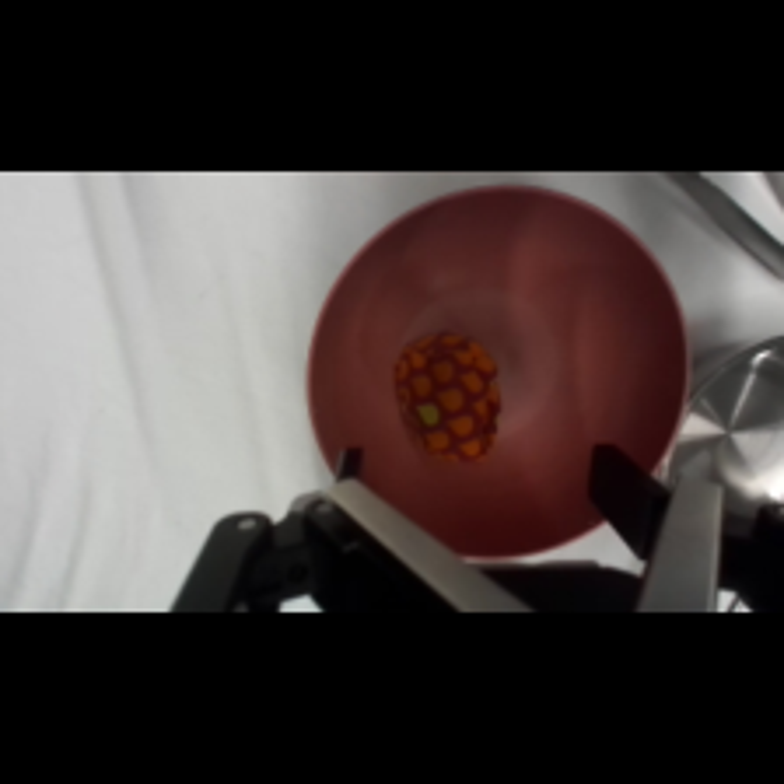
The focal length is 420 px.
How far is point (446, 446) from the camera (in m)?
0.22
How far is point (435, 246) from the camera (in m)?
0.21
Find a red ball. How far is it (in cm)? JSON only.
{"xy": [449, 397], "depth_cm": 21.6}
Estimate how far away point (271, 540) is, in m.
0.10
